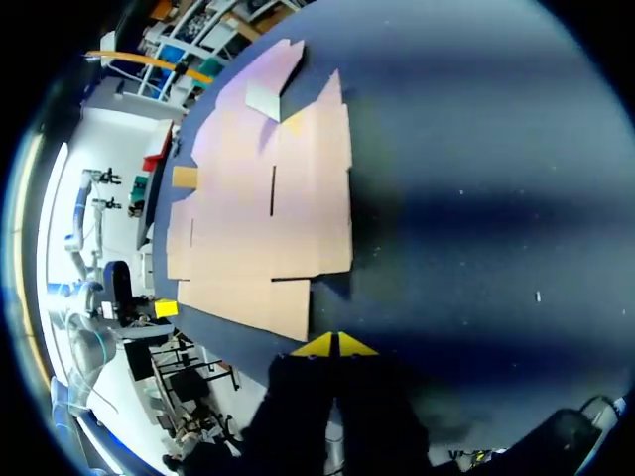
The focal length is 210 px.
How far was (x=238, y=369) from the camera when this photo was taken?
0.181 meters

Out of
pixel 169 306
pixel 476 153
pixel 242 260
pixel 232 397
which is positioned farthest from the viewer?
pixel 232 397

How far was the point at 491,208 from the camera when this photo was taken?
0.075 meters

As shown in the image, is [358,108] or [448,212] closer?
[448,212]

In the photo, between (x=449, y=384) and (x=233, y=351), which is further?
(x=233, y=351)

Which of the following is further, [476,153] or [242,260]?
[242,260]

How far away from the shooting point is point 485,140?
2.93 inches

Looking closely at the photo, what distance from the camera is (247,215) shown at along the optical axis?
16.9 centimetres

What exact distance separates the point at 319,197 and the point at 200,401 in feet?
12.148

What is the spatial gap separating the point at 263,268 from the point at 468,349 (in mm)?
144

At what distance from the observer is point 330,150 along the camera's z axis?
12.3 cm

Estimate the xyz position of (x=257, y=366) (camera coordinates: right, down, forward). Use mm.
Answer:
(-68, 102, 161)

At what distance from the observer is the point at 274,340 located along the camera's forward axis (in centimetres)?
14.8

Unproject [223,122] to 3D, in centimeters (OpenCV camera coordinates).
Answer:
(-16.3, -19.9, 23.5)

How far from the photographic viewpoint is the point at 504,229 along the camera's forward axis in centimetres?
7.2

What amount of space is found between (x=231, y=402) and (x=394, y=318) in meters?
2.630

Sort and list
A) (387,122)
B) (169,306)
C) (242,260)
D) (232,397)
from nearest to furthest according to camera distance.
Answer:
(387,122) < (242,260) < (169,306) < (232,397)

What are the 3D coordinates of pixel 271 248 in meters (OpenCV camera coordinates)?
(-0.044, -0.005, 0.148)

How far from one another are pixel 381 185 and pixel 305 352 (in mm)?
92

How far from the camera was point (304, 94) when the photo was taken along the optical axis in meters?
0.145

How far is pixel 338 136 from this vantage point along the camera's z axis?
0.395ft

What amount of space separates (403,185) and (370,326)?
3.04 inches

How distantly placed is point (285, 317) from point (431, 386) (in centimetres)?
10.0
